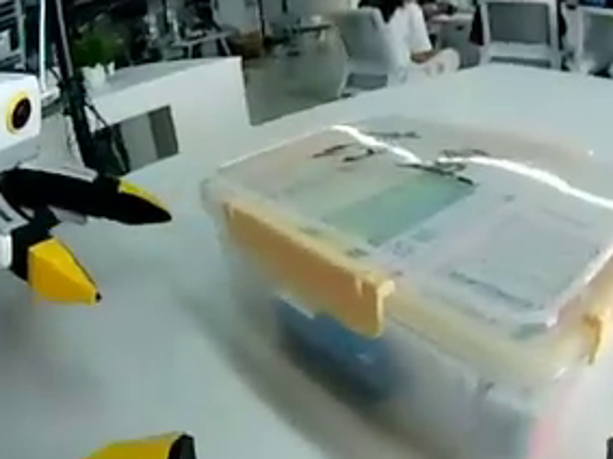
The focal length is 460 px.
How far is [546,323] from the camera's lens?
11.8 cm

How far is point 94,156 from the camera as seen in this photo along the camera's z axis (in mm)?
872

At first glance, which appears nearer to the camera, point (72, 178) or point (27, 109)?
point (27, 109)

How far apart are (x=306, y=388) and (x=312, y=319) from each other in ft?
0.12

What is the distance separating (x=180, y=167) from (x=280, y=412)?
0.47 metres

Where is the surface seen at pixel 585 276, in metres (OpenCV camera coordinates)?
(0.091, 0.015, 0.130)

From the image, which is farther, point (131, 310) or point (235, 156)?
point (235, 156)

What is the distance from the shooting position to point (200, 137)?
210.3 cm

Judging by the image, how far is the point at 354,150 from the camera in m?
0.27

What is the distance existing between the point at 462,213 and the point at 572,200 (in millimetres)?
53

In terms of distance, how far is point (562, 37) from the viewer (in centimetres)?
212.4

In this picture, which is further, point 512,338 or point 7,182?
point 7,182

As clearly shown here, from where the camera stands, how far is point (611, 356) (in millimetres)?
200

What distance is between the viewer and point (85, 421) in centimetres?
22.8

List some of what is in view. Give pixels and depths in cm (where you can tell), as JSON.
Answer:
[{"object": "small medicine boxes", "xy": [351, 351], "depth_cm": 22.6}, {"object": "clear plastic storage box", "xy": [449, 286]}]

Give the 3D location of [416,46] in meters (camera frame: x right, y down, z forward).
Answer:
(0.582, -1.026, 2.361)

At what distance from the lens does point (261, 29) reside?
5.18 meters

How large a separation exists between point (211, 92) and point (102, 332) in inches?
75.68
